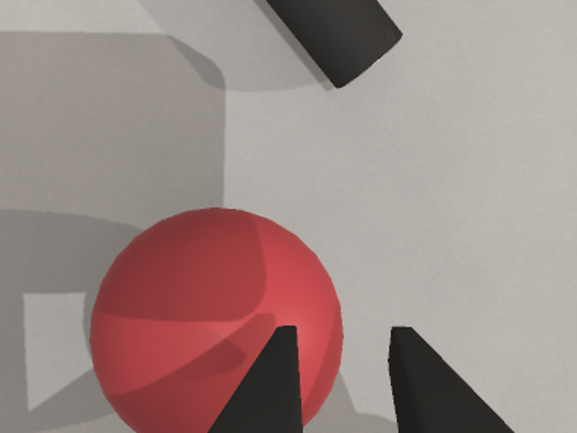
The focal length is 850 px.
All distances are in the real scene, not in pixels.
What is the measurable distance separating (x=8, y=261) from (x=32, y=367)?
0.019 m

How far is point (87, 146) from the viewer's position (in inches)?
5.81

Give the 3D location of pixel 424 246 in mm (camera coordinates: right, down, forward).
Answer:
(25, 6, 160)

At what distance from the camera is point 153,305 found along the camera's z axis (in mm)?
116

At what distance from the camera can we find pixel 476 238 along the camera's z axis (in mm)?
161

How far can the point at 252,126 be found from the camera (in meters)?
0.152

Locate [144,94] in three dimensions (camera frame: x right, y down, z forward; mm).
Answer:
(-25, -21, 149)

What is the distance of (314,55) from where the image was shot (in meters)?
0.145

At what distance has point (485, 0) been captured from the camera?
6.22 inches

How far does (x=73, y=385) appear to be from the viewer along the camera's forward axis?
15.0 centimetres

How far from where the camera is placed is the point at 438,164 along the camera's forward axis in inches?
6.25
